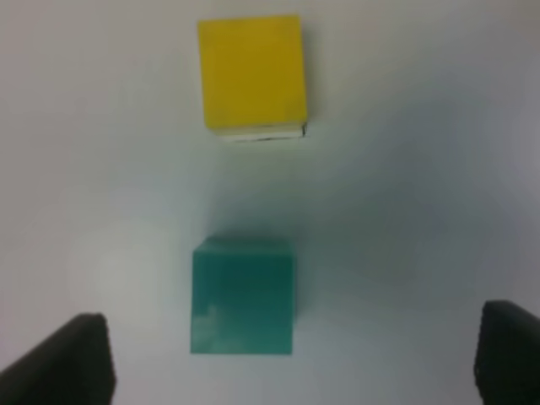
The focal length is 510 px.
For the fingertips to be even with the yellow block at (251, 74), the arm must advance 99 millimeters.
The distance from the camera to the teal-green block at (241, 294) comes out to 193 millimeters.
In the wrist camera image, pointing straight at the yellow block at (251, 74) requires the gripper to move up.
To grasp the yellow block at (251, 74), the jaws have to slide left.
